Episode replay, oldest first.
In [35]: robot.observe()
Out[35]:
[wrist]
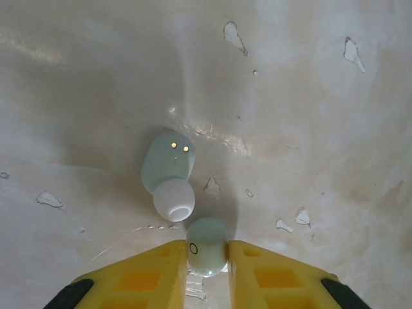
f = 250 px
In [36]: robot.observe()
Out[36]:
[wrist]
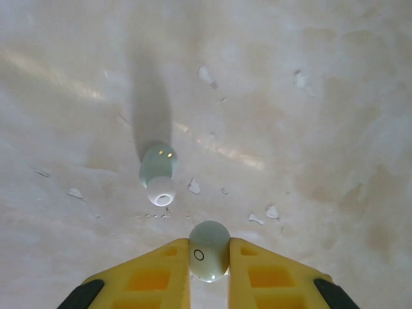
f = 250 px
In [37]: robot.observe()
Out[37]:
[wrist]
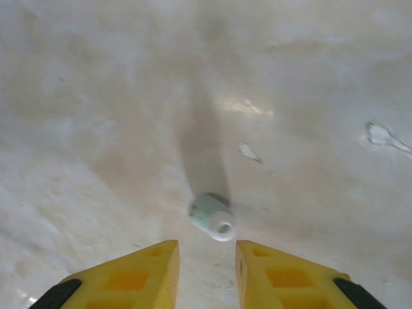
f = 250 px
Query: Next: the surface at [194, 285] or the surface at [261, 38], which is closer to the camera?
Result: The surface at [261, 38]
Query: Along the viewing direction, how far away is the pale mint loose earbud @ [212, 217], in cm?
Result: Around 11.5 cm
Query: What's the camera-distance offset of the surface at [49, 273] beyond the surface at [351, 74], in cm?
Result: Around 8.0 cm
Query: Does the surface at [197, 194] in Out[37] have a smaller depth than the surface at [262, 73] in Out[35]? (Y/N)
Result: N
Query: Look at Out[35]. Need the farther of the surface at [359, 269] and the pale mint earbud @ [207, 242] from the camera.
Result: The surface at [359, 269]
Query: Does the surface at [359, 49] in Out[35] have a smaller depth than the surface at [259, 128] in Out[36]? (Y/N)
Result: Y
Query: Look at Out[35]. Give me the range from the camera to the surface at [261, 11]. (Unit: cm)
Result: Around 8.6 cm
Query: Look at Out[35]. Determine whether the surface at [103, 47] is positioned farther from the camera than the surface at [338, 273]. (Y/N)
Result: N
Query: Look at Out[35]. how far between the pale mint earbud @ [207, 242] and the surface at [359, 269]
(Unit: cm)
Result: Around 9.8 cm
